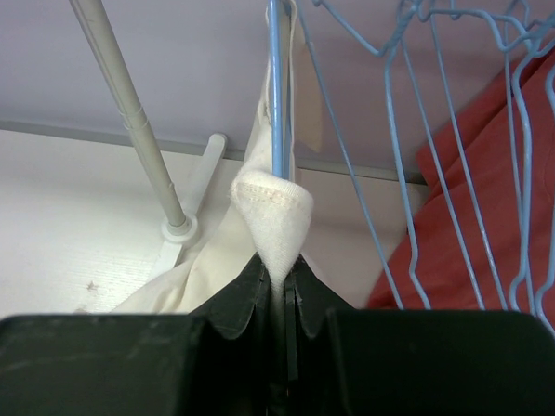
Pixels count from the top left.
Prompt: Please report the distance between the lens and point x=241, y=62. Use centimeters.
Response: 50.4 centimeters

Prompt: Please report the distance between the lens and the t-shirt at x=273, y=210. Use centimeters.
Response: 12.1 centimeters

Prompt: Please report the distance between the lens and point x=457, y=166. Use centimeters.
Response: 50.7 centimeters

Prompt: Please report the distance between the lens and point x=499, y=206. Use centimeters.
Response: 40.5 centimeters

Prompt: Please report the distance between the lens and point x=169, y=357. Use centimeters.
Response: 3.8 centimeters

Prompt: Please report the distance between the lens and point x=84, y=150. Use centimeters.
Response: 65.8 centimeters

